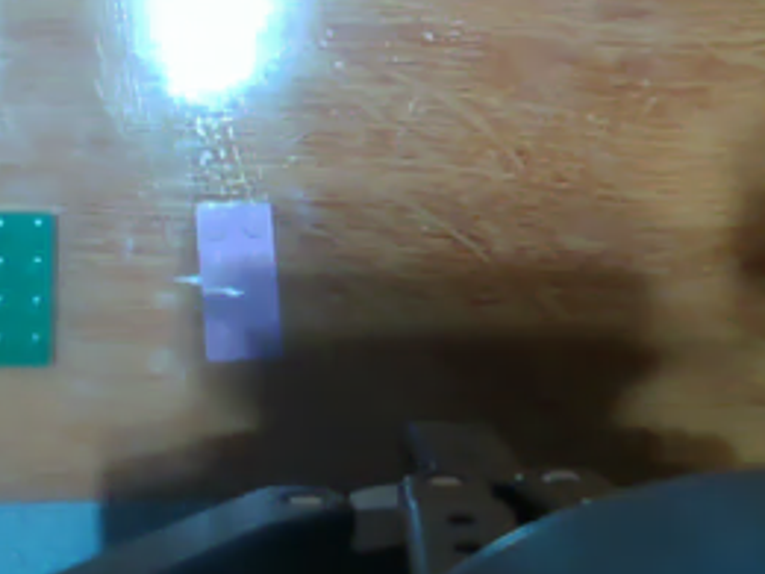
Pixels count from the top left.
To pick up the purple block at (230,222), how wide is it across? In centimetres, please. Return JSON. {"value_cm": 1.5}
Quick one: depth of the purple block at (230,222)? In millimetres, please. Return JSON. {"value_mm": 277}
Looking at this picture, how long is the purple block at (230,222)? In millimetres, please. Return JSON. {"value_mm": 32}
